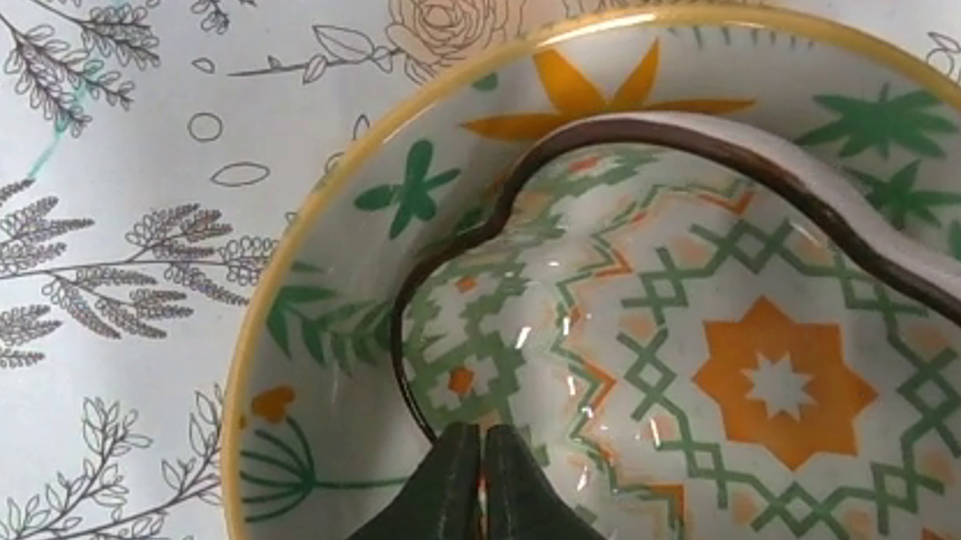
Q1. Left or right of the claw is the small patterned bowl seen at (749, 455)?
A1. Right.

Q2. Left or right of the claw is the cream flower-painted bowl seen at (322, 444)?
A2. Left.

